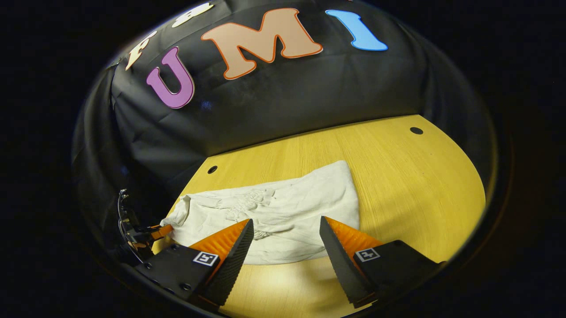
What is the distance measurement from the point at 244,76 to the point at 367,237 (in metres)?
0.548

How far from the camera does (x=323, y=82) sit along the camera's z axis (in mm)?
403

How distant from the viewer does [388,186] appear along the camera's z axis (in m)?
0.245

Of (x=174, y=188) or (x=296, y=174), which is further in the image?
(x=174, y=188)

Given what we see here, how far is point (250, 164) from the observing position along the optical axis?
1.677ft

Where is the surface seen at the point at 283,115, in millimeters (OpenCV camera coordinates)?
(-2, -204, 504)

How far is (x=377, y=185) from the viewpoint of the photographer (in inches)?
10.30

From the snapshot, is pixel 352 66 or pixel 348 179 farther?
pixel 352 66

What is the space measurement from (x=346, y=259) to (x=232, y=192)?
367 millimetres

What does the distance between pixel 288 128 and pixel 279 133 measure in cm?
4.4

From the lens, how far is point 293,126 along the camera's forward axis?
1.762 ft

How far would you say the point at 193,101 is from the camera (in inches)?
17.11

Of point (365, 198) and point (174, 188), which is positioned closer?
point (365, 198)

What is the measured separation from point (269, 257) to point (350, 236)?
17.2 centimetres

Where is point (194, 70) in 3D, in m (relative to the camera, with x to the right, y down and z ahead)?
(-0.331, -0.389, 0.338)

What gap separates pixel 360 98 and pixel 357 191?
1.299 ft

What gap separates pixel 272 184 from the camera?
1.202ft

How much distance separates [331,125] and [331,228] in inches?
19.65

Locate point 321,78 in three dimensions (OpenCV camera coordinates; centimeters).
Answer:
(12.8, -32.7, 39.4)

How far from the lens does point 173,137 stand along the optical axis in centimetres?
54.3

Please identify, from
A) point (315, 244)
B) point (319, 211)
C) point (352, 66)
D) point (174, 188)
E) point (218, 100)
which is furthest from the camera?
point (174, 188)

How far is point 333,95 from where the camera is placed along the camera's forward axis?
432 mm

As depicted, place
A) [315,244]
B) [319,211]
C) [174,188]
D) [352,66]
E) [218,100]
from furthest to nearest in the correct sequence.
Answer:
[174,188]
[218,100]
[352,66]
[319,211]
[315,244]
